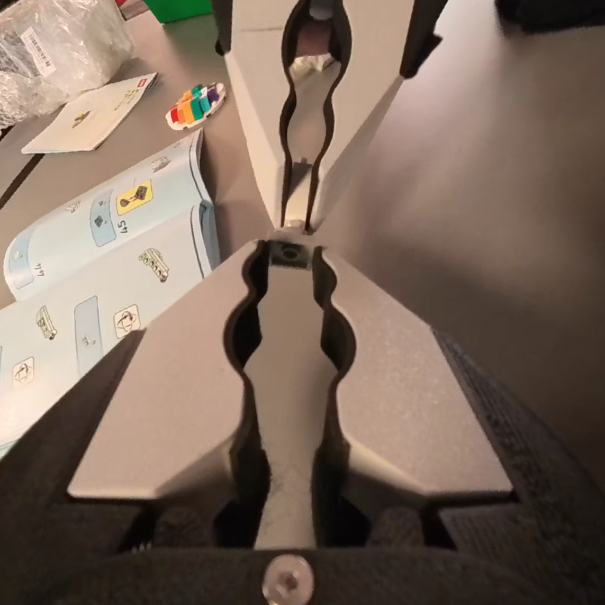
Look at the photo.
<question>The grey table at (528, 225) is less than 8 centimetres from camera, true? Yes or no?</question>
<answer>No</answer>
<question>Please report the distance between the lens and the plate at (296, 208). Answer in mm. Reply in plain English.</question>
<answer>Measured from the camera, the plate at (296, 208) is 162 millimetres away.</answer>
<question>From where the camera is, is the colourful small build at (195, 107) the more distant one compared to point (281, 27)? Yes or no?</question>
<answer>Yes</answer>
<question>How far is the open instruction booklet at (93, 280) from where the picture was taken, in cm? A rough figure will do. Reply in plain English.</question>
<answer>From the viewpoint of this photo, the open instruction booklet at (93, 280) is 26 centimetres away.</answer>
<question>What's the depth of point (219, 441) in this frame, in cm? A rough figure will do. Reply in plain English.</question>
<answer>From the lens, point (219, 441) is about 7 centimetres away.</answer>
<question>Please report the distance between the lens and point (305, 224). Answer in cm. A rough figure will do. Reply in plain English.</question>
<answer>Point (305, 224) lies at roughly 17 centimetres from the camera.</answer>
